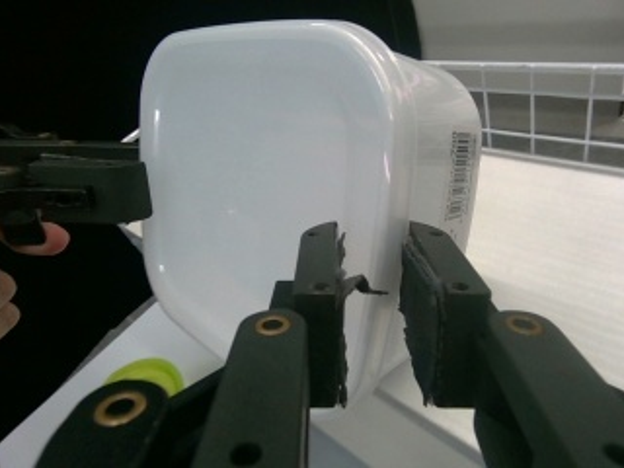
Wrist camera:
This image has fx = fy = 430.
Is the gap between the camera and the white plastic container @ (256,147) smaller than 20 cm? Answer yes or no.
Yes
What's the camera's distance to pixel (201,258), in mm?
Looks like 185 mm.
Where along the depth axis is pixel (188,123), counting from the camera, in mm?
Maybe 175 mm.
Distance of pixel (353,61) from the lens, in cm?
It's roughly 10.0 cm from the lens.
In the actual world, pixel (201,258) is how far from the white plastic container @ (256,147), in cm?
It's about 6.0 cm.
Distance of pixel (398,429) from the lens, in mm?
About 328 mm.
